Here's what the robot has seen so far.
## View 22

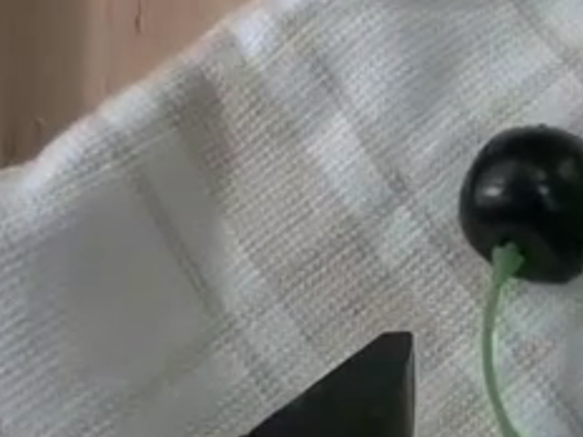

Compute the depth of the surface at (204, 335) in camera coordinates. Roughly 14.4 cm.
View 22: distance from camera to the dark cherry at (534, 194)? It's 12.0 cm away.
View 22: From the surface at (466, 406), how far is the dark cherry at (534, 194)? Around 3.9 cm, point to point.
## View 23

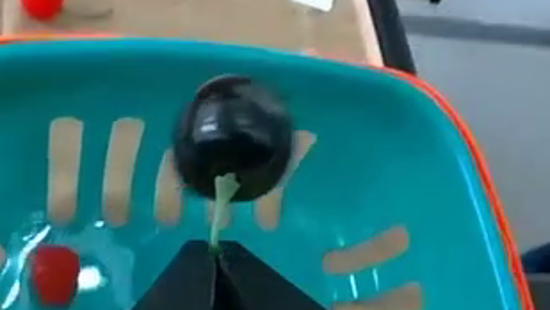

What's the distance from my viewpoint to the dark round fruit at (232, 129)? Approximately 10.3 cm.
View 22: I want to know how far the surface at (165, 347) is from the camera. Close to 14.3 cm.
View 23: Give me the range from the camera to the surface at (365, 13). I'd estimate 40.2 cm.
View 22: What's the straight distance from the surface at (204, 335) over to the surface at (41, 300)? Approximately 2.6 cm.
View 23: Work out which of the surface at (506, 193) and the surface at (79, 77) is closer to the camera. The nearer one is the surface at (79, 77).
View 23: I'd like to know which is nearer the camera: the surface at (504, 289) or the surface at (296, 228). The nearer one is the surface at (504, 289).
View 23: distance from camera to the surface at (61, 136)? Looks like 23.4 cm.
